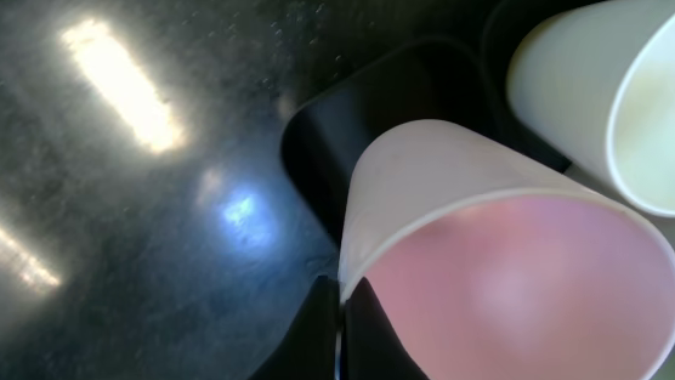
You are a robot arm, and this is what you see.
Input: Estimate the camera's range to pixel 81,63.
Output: 17.3 cm.
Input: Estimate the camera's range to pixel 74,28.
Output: 16.7 cm.
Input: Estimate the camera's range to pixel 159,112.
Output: 18.7 cm.
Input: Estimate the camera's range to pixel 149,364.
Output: 23.6 cm.
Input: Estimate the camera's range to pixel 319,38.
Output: 18.9 cm.
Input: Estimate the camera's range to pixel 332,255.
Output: 23.3 cm.
